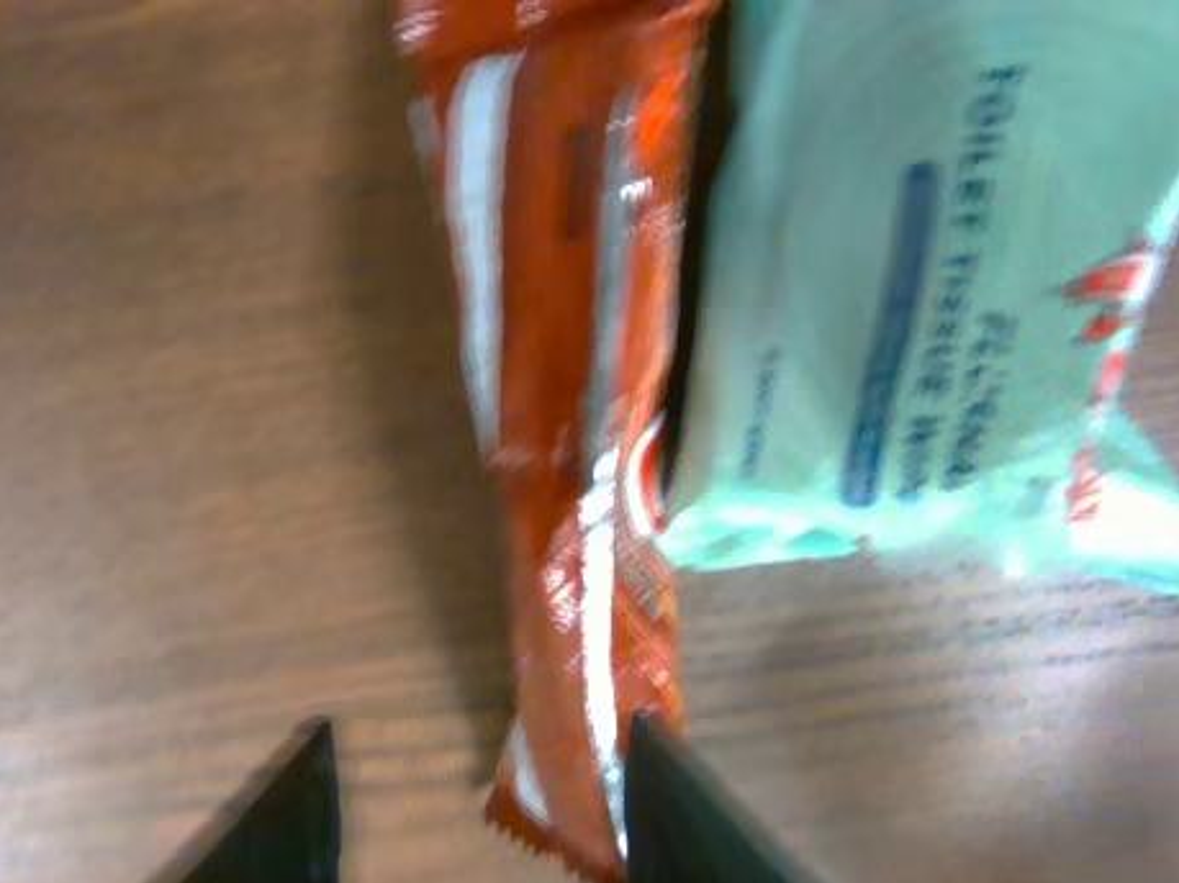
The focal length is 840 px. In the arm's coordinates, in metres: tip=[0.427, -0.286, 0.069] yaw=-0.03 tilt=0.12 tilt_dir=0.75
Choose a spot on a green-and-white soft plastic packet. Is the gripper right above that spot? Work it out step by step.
Green-and-white soft plastic packet: at (974, 139)
Where the gripper would land: (452, 499)
Offset right in the picture ≈ 0.064 m
Offset up in the picture ≈ 0.067 m
Picture right, in the arm's axes = (cos(yaw), sin(yaw)) = (cos(-0.03), sin(-0.03)) = (1.000, -0.030)
Picture up, in the arm's axes = (-sin(yaw), cos(yaw)) = (0.030, 1.000)
Move = offset right · picture right + offset up · picture up = 0.064 · (1.000, -0.030) + 0.067 · (0.030, 1.000) = (0.066, 0.065) m
Goal = tip + move = (0.427, -0.286) + (0.066, 0.065) = (0.493, -0.221) m
Length of the move = √(0.066² + 0.065²) = 0.093 m
Lined up (within 0.02 m)? 0.093 ≥ 0.02, so no
